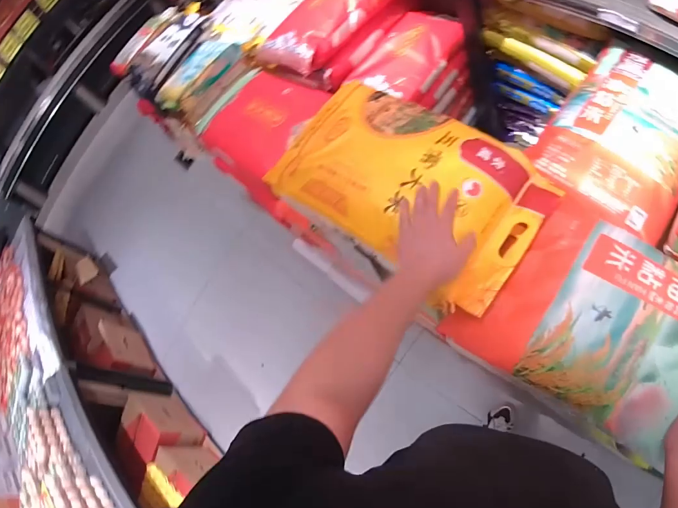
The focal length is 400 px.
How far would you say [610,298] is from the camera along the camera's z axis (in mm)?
538

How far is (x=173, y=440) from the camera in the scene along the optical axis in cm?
172.6

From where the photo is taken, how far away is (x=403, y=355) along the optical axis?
1.723 metres

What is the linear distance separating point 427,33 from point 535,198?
1.015 m

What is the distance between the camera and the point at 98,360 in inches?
76.42

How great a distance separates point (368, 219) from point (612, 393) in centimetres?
50.5

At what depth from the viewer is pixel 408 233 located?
0.619 m

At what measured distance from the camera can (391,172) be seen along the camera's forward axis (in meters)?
0.674

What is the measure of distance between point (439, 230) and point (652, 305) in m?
0.379

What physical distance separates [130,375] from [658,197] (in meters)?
2.541

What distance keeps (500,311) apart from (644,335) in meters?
0.256

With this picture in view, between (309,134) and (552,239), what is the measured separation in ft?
1.729

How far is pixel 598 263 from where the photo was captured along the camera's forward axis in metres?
0.573

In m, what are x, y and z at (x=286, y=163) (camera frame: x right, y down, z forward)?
(-0.115, -0.186, 0.807)

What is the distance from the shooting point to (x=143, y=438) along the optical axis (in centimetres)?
163.8

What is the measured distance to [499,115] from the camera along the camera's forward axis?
65.67 inches

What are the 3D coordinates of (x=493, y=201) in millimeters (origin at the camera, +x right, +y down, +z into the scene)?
(252, -91, 622)

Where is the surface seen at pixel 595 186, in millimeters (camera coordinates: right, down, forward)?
(534, -160, 716)
